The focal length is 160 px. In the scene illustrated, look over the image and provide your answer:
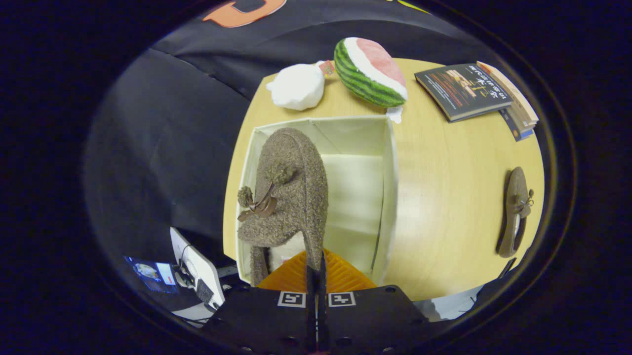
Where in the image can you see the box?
[390,197]

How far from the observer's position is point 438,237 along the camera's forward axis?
23.1 cm

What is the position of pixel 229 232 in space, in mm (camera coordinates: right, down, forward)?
(-285, 189, 415)

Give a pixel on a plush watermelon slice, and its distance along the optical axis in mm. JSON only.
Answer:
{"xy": [370, 71], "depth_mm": 224}

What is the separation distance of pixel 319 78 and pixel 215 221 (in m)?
1.09

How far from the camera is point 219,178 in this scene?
2.716ft

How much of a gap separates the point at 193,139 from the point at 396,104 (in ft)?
2.85

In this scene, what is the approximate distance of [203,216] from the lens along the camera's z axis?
2.550 feet

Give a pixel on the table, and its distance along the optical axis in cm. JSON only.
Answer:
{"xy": [445, 197], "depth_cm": 24.3}

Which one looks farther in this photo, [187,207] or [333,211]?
[187,207]

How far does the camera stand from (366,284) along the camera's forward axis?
0.252 feet

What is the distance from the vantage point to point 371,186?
29.3 cm

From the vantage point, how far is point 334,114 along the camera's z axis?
366mm

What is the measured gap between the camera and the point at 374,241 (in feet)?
0.88

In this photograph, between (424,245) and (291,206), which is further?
(424,245)

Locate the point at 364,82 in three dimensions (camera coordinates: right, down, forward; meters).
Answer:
(0.085, -0.220, 0.246)

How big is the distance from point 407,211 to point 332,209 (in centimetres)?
14.9

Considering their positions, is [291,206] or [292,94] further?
[292,94]

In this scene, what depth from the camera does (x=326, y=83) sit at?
0.40 meters

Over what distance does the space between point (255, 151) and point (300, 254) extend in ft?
0.57

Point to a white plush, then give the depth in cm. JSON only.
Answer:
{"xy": [297, 86], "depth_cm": 30.1}

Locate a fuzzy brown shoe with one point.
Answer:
(291,190)
